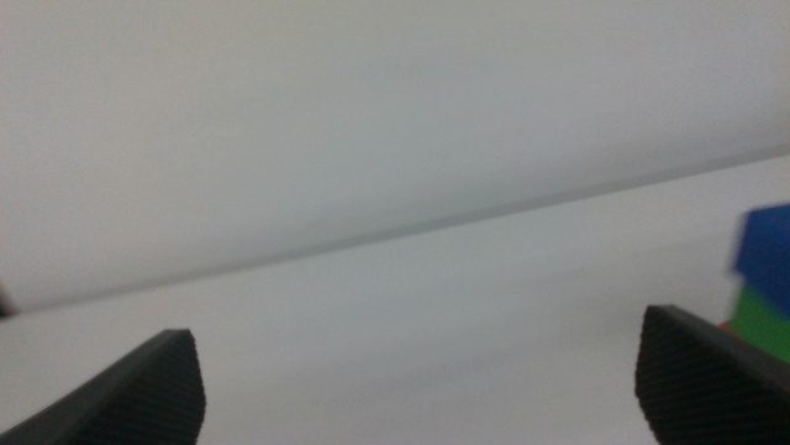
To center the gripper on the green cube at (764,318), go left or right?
right
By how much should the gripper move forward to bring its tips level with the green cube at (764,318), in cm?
21.3cm
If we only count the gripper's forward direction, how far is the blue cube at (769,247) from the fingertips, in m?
0.216m
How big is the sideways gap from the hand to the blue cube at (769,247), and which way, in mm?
right: 229mm
